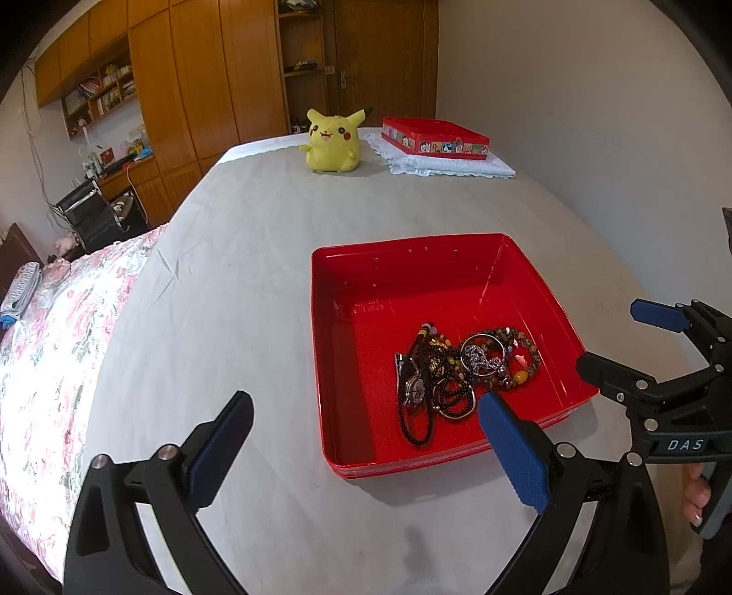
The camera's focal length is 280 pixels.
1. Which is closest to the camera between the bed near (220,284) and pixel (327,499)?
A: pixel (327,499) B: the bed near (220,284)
A
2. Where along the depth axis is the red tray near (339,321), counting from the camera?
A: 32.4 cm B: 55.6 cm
A
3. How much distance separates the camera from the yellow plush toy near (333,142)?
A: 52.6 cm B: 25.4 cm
A
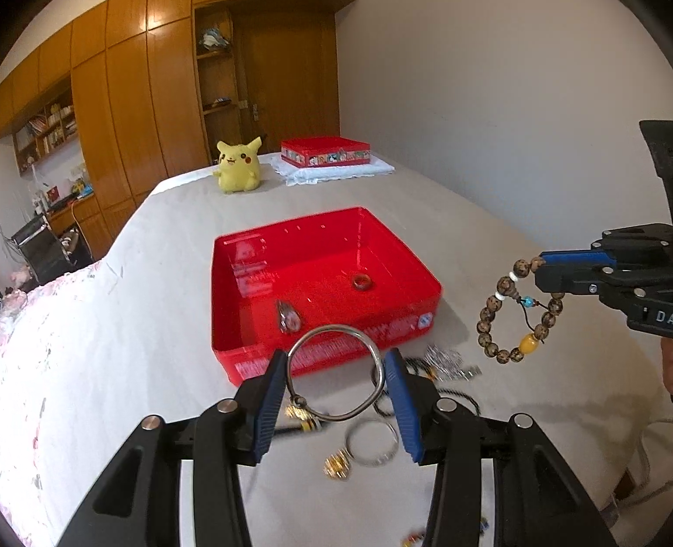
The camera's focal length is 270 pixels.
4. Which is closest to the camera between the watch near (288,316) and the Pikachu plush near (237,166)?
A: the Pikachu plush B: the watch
B
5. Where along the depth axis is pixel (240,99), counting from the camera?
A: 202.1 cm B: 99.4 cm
A
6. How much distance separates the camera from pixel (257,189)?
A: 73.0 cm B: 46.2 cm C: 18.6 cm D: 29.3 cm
A
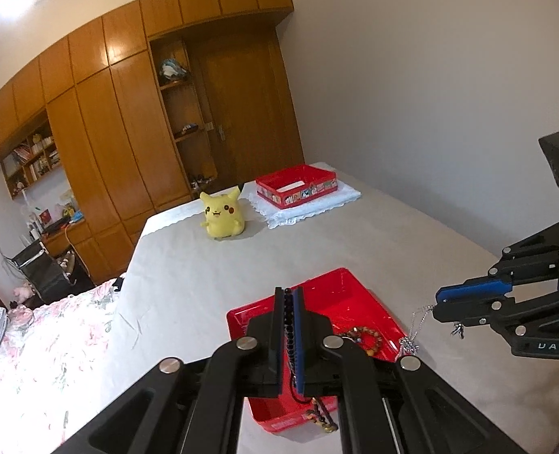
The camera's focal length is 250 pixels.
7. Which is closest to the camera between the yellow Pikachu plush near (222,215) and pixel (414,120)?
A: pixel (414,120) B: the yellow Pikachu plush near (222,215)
B
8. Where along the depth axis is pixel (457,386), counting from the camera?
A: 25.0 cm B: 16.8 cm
A
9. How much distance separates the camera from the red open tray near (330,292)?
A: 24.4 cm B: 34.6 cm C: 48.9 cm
C
